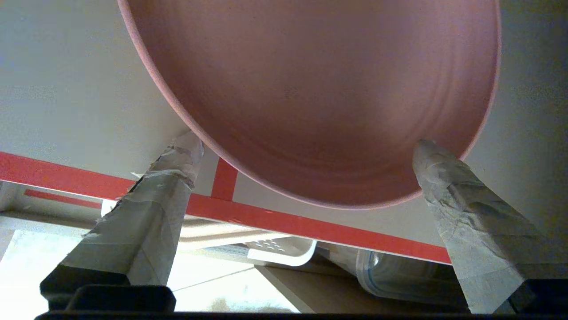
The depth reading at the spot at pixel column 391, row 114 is 135 millimeters.
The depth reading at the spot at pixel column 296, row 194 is 96 millimeters.
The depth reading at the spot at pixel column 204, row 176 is 112 millimeters.
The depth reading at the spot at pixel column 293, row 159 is 113 millimeters.
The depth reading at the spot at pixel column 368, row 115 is 133 millimeters.
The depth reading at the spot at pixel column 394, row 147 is 128 millimeters.
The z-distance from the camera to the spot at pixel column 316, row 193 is 101 millimeters.
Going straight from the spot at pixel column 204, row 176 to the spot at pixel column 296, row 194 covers 39 millimeters.
